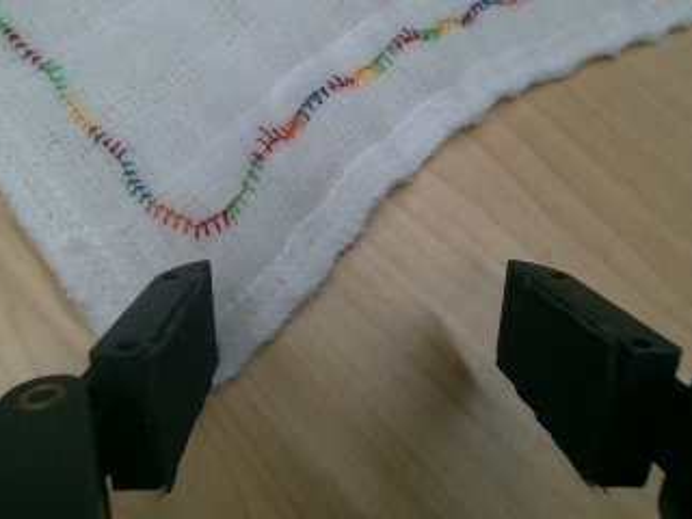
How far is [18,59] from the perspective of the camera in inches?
4.61

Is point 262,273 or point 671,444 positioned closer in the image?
point 671,444

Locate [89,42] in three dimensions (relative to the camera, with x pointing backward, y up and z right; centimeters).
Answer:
(-12.1, 5.8, -6.9)

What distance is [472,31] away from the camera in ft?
0.494

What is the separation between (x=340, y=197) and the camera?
0.409ft

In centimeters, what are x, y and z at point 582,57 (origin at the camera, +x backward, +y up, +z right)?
(-15.9, 6.7, 7.8)

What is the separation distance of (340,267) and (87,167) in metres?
0.063

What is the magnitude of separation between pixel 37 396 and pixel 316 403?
60mm

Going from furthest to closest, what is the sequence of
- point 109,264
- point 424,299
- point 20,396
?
point 424,299
point 109,264
point 20,396

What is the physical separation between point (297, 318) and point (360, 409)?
1.00 inches

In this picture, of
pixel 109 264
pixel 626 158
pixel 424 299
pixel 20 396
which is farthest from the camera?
pixel 626 158

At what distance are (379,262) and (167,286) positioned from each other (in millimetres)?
58

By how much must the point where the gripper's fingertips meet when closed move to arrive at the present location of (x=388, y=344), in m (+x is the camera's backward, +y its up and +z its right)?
(-0.002, -0.012, 0.008)

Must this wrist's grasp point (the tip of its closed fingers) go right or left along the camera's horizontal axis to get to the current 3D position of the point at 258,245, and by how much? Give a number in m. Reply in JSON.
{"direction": "left", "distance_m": 0.024}

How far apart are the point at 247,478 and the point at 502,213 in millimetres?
94

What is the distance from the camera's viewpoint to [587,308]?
7.7cm

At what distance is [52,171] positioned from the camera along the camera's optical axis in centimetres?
10.9

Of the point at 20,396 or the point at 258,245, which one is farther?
the point at 258,245

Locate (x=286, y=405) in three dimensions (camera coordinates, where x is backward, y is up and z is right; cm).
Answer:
(-10.5, -3.3, -1.4)

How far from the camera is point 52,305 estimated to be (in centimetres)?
10.2

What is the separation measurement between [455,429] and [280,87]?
0.100 metres

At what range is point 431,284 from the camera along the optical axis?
12.2 centimetres

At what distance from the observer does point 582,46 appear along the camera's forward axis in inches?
6.31

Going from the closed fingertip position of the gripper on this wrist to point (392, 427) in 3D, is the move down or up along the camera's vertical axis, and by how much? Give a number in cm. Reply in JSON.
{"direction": "down", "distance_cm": 3.0}

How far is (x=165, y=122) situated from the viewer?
4.50 inches

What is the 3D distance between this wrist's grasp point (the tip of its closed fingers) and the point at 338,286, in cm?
0.6

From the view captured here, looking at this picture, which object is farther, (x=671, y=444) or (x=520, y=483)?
(x=520, y=483)
